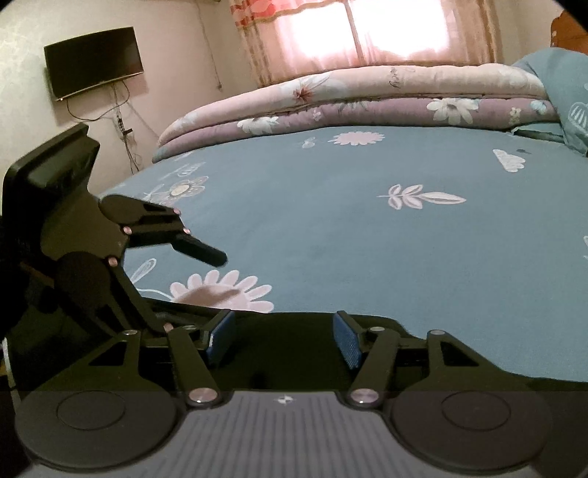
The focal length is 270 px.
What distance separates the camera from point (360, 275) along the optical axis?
25.5 centimetres

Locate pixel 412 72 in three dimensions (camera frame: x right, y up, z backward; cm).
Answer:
(39.0, 55.8, -64.4)

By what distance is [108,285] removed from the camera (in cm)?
15.1

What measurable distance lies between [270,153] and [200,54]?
2147 mm

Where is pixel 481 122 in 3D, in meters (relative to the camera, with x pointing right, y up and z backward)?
(0.575, 0.386, -0.585)

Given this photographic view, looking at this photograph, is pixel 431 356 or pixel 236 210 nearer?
pixel 431 356

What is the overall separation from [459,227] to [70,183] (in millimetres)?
373

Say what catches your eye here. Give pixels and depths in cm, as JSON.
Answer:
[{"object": "sheet", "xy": [367, 239], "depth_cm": 29.7}, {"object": "quilt", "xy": [349, 99], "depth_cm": 79.1}]

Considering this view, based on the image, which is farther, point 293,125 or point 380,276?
point 293,125

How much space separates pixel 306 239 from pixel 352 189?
0.473ft

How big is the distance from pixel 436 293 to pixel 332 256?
0.388ft

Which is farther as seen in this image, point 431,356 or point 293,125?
point 293,125

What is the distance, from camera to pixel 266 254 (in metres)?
0.323

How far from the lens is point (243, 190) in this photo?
0.520 metres

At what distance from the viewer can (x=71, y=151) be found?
0.135 m

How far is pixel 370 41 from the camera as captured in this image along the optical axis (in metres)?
1.616

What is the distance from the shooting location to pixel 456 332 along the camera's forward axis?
173mm

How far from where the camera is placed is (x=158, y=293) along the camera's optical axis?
306 millimetres
